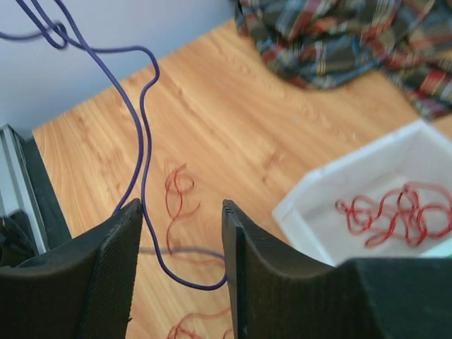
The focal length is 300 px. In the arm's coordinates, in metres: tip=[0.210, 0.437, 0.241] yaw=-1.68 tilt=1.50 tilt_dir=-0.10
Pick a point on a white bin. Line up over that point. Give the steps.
White bin: at (412, 155)
Spot straight below the gripper: (227, 307)
Error right in the image ≈ 0.221 m
Error up in the image ≈ 0.136 m
Image right, in the arm's axes = (cos(yaw), sin(yaw)) = (cos(-1.68), sin(-1.68)) = (-0.109, -0.994)
Image up, in the arm's axes = (-sin(yaw), cos(yaw)) = (0.994, -0.109)
Move = error right × image right + error up × image up = 0.221 × (-0.109, -0.994) + 0.136 × (0.994, -0.109) = (0.111, -0.234) m
Goal = tip + move = (0.210, 0.437) + (0.111, -0.234) = (0.321, 0.203) m
Distance to move = √(0.111² + (-0.234)²) = 0.259 m
Lined up before moving (within 0.02 m)? 0.259 ≥ 0.02, so no
